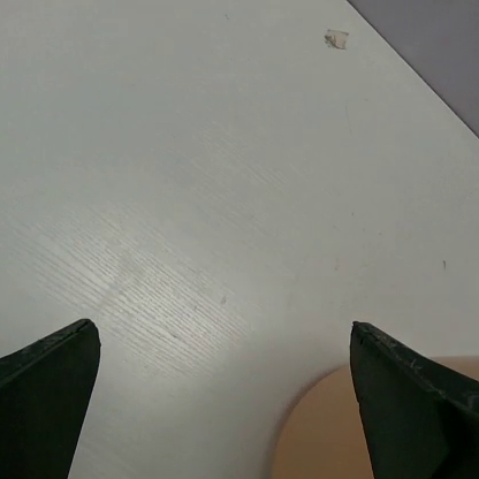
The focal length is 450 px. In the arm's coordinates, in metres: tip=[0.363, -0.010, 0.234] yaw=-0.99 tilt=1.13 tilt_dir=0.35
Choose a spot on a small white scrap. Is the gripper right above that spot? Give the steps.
Small white scrap: at (335, 39)
Spot straight below the gripper: (113, 351)
Gap right in the image ~ 0.207 m
Gap up in the image ~ 0.326 m
Image right, in the arm's axes = (cos(yaw), sin(yaw)) = (cos(-0.99), sin(-0.99)) = (0.549, -0.836)
Image up, in the arm's axes = (-sin(yaw), cos(yaw)) = (0.836, 0.549)
Move = gap right * image right + gap up * image up = 0.207 * (0.549, -0.836) + 0.326 * (0.836, 0.549) = (0.386, 0.006) m
New position = tip + move = (0.363, -0.010) + (0.386, 0.006) = (0.749, -0.004) m
Distance to move = sqrt(0.386**2 + 0.006**2) = 0.386 m
Lined up (within 0.02 m)? 0.386 >= 0.02, so no
